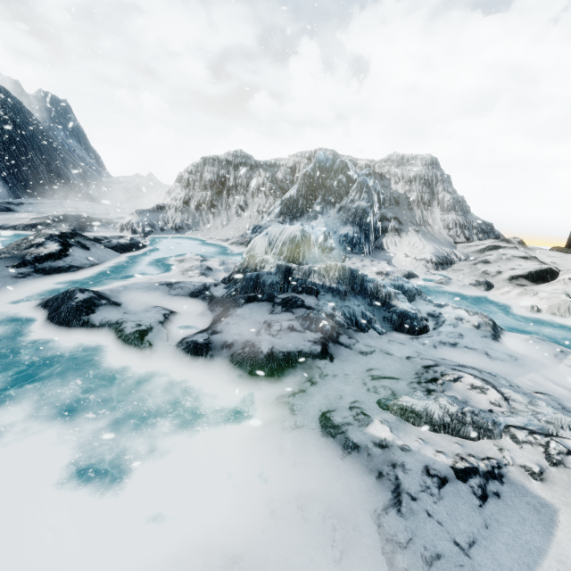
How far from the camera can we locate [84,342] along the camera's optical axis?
16.8 feet

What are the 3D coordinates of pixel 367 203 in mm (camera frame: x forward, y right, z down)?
(14992, 4287, -4287)

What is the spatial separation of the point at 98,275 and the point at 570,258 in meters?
18.6

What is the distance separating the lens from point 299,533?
7.99 ft

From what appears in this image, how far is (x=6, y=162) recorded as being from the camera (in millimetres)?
25734

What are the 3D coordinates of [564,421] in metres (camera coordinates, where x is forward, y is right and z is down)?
(3.38, 3.30, 1.61)

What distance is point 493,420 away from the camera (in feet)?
11.0

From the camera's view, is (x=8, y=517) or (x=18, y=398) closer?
(x=8, y=517)

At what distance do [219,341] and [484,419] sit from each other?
3.86 m

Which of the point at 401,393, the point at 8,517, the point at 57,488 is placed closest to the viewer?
the point at 8,517

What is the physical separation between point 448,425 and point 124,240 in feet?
40.8

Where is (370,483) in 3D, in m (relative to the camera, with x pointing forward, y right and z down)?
(2.80, 0.84, 1.94)

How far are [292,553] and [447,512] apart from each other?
139 centimetres

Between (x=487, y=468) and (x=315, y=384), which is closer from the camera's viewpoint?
(x=487, y=468)

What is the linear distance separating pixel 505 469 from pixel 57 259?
35.8 feet

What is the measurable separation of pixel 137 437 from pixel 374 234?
1390 centimetres

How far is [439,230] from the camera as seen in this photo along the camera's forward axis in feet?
52.4

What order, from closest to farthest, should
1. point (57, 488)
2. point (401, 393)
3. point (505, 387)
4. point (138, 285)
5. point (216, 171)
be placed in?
point (57, 488) < point (401, 393) < point (505, 387) < point (138, 285) < point (216, 171)

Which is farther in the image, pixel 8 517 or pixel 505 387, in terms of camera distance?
pixel 505 387

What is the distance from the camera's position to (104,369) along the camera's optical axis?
461 cm

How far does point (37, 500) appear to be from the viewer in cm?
271

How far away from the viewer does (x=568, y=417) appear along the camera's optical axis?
11.2 ft

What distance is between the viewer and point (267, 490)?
2.82 m
